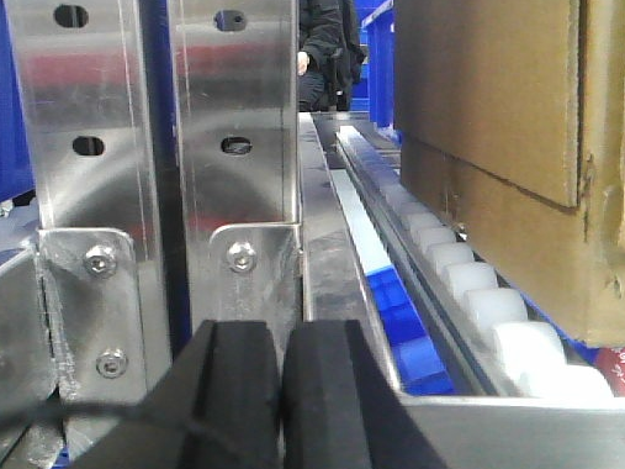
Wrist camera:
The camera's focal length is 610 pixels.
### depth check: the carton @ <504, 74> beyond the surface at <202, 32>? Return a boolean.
true

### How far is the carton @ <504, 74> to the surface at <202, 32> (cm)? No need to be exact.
15 centimeters

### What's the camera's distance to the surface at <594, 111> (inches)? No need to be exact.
9 inches

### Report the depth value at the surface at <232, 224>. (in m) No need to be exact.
0.26 meters

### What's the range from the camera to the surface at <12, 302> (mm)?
241 millimeters

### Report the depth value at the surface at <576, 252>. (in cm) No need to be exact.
25 centimeters

